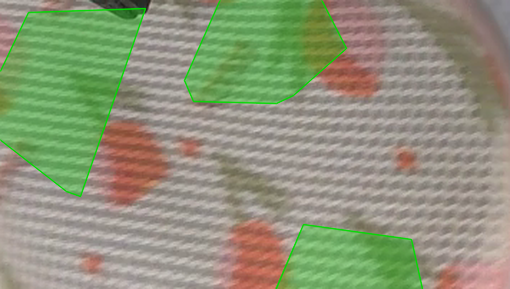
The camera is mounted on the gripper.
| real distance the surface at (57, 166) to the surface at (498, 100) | 4 in |
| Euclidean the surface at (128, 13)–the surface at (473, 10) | 3 in |
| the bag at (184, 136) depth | 6 in |
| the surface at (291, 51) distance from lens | 6 in |
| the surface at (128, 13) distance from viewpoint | 5 in |
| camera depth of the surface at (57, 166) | 7 in |
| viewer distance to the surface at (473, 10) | 6 in |
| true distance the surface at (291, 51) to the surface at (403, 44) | 1 in |
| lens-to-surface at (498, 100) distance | 5 in |
